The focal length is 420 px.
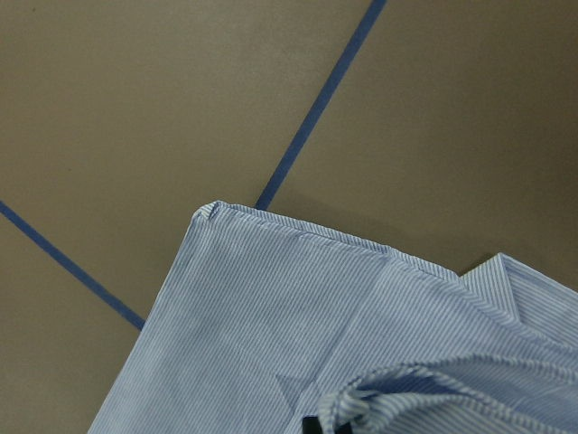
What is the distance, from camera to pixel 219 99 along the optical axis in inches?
13.24

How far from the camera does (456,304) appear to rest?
0.873 ft

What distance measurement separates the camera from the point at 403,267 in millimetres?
279

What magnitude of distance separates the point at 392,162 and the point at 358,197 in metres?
0.034

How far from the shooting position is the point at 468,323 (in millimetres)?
263

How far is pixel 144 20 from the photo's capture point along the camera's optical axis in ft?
1.196

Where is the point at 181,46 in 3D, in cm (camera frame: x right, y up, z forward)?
(-9.1, 14.1, 34.9)

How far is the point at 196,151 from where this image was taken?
0.342m

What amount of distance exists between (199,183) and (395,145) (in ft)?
0.513

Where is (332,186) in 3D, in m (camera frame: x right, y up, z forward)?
(0.031, 0.021, 0.304)

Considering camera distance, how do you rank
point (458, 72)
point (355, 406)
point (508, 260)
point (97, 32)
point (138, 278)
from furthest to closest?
1. point (97, 32)
2. point (138, 278)
3. point (458, 72)
4. point (508, 260)
5. point (355, 406)

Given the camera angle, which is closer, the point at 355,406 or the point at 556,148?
the point at 355,406

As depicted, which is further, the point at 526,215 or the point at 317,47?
the point at 317,47

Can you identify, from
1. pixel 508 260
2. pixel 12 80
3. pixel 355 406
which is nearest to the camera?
pixel 355 406

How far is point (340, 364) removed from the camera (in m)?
0.290

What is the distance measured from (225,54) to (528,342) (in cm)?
29.6

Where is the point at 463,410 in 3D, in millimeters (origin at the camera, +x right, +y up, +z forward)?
(100, -112, 239)

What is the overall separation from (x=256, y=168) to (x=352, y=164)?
74 millimetres

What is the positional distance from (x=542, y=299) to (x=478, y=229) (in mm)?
56

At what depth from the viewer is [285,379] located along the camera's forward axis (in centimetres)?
30.4

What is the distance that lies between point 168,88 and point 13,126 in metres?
0.180

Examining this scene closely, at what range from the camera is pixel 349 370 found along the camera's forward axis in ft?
0.942

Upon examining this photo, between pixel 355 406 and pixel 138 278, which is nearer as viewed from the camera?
pixel 355 406
